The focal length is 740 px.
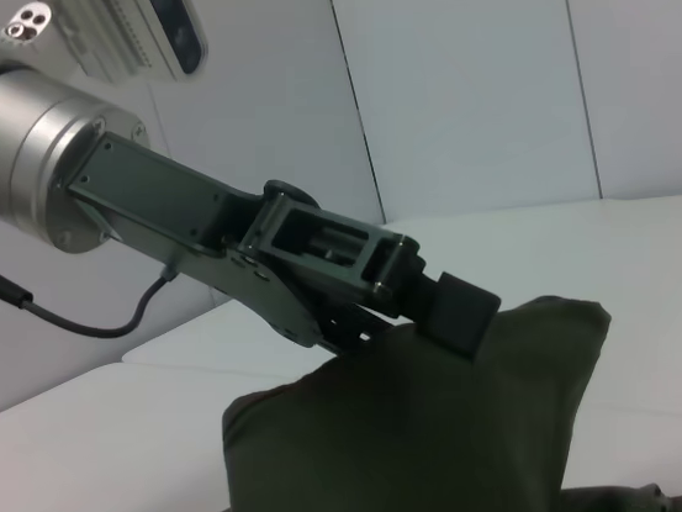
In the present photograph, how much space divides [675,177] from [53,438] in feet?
2.633

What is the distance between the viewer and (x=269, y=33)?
1163mm

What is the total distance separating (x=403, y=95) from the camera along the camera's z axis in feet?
4.004

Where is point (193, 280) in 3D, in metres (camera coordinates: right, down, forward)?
(-0.208, 0.035, 1.052)

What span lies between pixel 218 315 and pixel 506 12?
1.923ft

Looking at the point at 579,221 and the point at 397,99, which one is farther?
the point at 397,99

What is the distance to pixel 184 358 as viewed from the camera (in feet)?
2.854

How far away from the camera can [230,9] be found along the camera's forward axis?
1110 mm

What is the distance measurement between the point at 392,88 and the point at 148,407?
2.322 feet

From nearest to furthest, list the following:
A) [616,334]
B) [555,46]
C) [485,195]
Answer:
1. [616,334]
2. [555,46]
3. [485,195]

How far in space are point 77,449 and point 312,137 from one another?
68.3 cm

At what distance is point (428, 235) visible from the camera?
45.06 inches

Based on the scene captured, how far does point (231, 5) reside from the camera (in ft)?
3.648

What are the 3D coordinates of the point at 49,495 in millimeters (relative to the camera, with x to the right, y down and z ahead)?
(-229, 189, 597)

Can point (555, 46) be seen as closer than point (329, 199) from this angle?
Yes

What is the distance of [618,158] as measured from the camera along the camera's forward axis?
1.020 meters

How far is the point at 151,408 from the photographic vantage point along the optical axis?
2.404 feet

